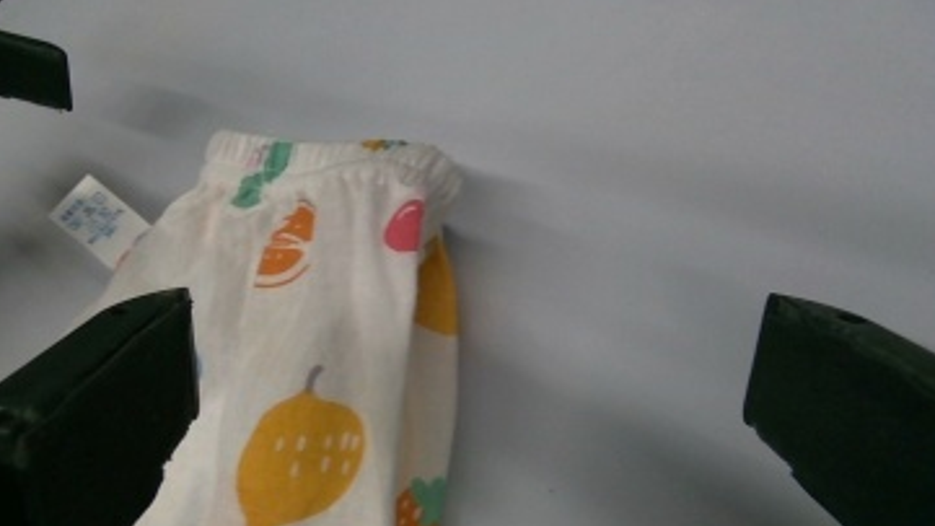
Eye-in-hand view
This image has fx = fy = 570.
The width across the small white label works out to 2.7 cm.
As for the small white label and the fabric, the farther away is the small white label.
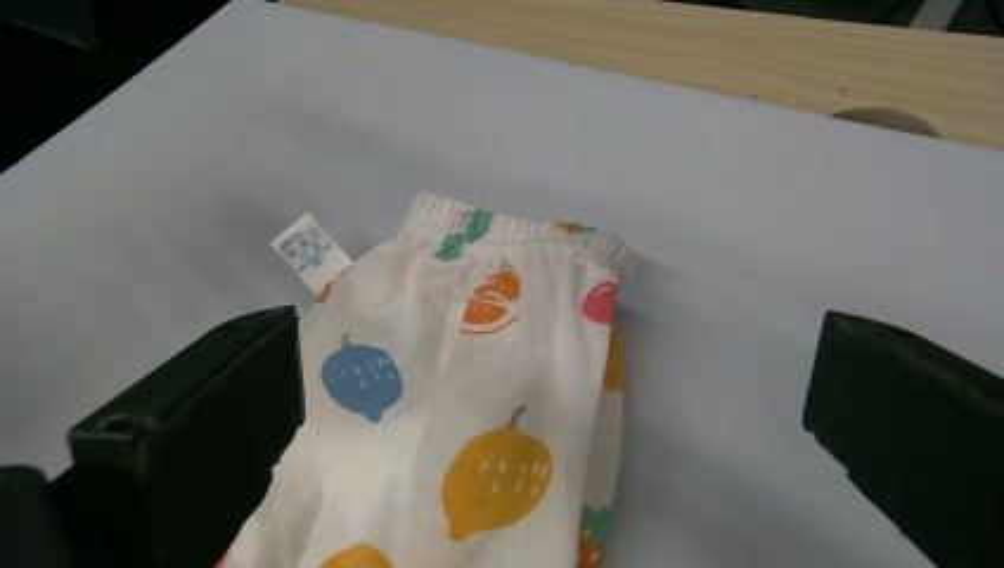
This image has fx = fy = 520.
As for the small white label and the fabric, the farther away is the small white label.
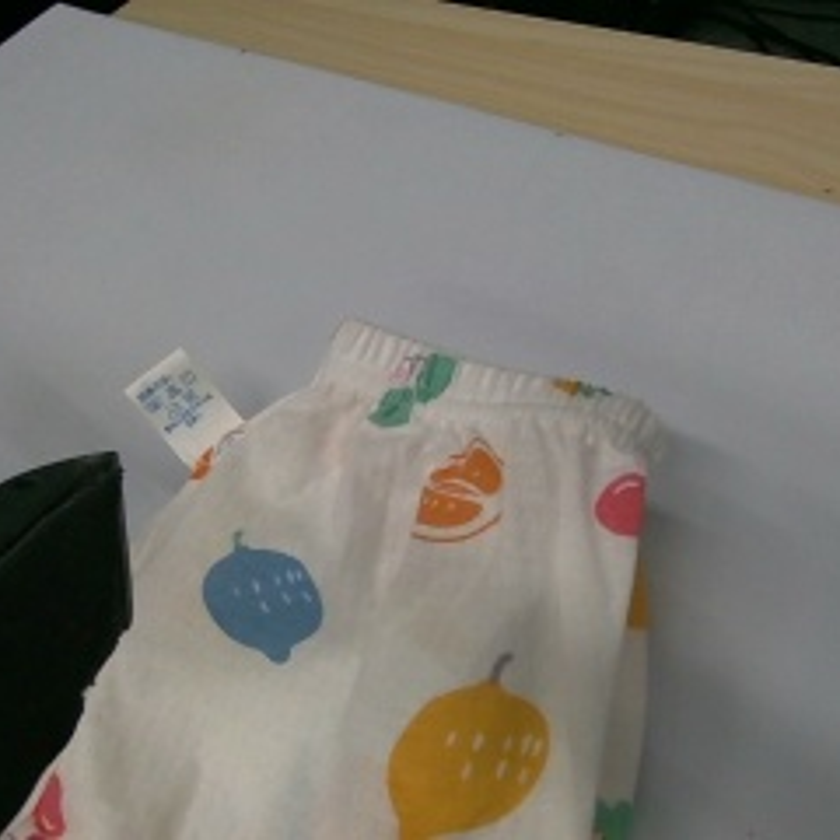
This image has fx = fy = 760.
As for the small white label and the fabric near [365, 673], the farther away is the small white label.
